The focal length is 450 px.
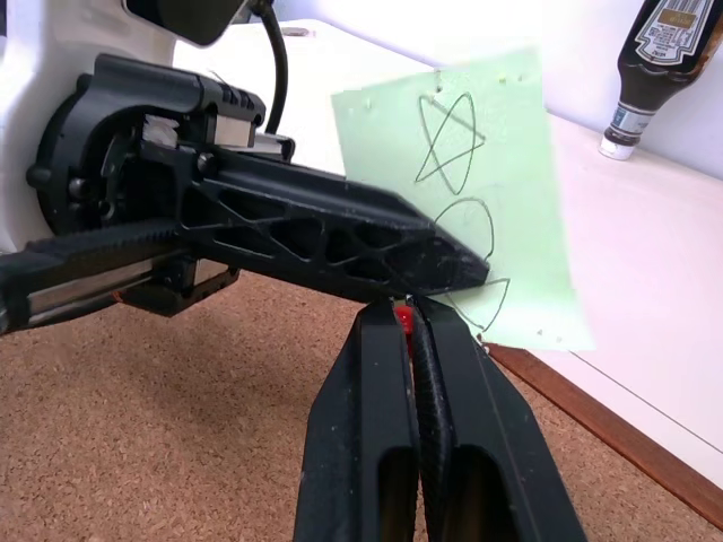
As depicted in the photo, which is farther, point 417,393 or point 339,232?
point 339,232

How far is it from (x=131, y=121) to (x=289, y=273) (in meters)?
0.05

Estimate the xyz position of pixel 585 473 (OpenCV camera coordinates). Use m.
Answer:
(0.097, 0.084, 0.184)

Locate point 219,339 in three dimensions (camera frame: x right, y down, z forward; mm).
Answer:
(-65, 32, 214)

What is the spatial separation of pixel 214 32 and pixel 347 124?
0.07 metres

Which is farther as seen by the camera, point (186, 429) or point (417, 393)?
point (186, 429)

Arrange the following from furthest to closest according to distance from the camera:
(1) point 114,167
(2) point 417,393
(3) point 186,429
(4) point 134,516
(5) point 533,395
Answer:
(5) point 533,395
(3) point 186,429
(4) point 134,516
(1) point 114,167
(2) point 417,393

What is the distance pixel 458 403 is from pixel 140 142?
8.7 cm

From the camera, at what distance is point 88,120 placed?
94 mm

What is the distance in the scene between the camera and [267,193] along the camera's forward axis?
0.10 meters

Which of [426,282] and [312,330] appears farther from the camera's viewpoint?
[312,330]

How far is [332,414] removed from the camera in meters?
0.07

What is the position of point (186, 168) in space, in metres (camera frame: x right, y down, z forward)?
(-0.037, -0.023, 0.098)

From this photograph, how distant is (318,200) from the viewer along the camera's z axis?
99mm

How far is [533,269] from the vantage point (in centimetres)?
10.2

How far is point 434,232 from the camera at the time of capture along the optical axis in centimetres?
9.9

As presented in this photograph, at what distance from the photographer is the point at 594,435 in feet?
0.66

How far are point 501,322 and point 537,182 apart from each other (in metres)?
0.03

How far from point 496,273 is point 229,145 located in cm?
7.4

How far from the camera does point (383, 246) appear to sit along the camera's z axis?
9.9 centimetres

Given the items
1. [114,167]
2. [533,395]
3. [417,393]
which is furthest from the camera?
[533,395]

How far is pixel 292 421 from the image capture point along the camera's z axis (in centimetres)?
18.6

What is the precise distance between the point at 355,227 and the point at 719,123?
0.56m
